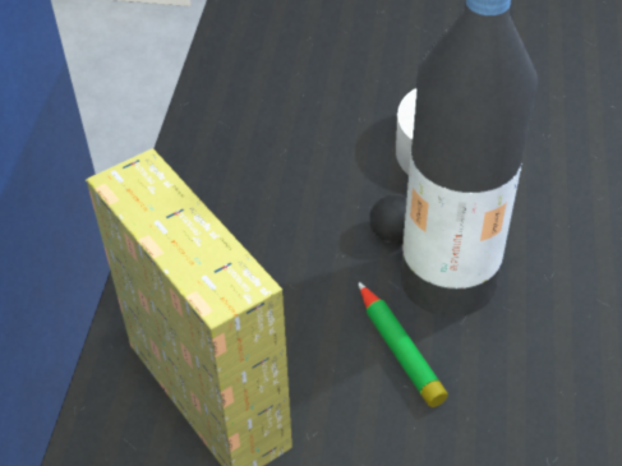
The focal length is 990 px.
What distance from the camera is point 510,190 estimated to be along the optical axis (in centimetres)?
77.0

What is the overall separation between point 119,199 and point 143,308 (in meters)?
0.096

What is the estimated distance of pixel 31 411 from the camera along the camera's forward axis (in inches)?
55.97

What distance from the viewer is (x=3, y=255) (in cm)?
128.3

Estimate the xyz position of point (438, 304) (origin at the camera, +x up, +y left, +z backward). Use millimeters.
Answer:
(-63, -112, -857)

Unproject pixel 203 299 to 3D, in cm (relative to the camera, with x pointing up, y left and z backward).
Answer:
(-4.2, 6.8, -62.7)

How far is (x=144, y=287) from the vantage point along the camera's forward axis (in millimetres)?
707

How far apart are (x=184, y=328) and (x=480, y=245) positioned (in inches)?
10.47

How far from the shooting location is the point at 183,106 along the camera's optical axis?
1.062 m

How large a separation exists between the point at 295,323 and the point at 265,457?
0.141 meters

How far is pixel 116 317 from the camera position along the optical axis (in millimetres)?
872

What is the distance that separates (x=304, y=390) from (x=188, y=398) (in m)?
0.107

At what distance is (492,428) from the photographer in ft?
2.587

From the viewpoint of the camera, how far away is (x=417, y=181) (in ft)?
2.554

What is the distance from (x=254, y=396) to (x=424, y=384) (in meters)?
0.169

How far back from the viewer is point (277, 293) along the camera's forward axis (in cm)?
63.2

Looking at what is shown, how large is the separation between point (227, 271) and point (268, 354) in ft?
0.227

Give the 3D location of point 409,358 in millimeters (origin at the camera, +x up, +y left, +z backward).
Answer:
(-104, -82, -815)
